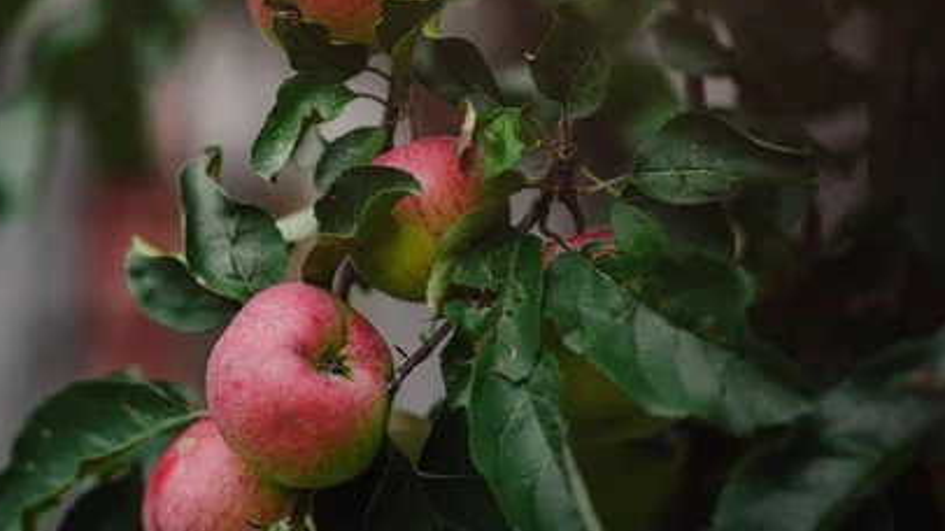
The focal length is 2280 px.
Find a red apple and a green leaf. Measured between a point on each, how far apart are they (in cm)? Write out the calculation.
Red apple: pixel (301, 387), depth: about 75.3 cm
Green leaf: pixel (673, 336), depth: about 72.6 cm
Offset across the image: about 12.0 cm
Depth offset = 75.3 - 72.6 = 2.7 cm
Straight-line distance = sqrt(offset across the image^2 + depth offset^2) = sqrt(12.0^2 + 2.7^2) = 12.3 cm
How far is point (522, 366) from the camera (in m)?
0.727
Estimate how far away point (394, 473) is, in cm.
79.4
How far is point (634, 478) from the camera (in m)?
0.926
